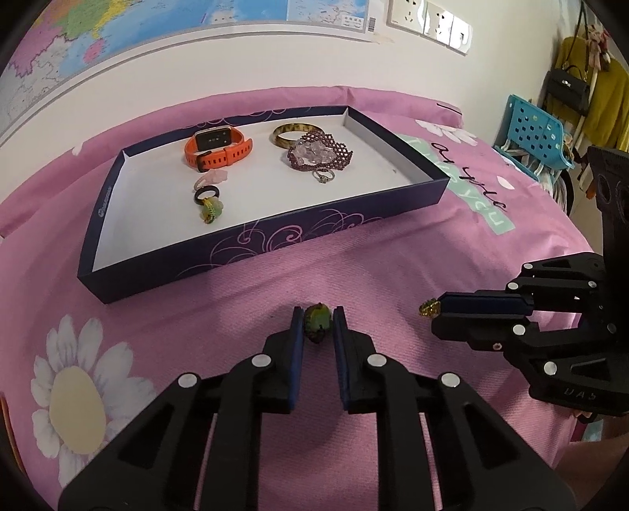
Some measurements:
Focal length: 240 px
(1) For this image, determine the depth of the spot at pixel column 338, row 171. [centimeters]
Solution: 22.2 cm from the camera.
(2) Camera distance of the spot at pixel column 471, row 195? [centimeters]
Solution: About 23.3 cm from the camera.
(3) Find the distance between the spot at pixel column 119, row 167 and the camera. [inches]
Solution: It's about 7.1 in away.
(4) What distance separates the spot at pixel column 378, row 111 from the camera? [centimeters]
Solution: 37.1 cm, roughly.
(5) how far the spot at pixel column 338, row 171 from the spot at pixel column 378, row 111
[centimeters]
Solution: Roughly 24.8 cm.
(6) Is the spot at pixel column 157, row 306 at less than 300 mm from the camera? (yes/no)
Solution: yes
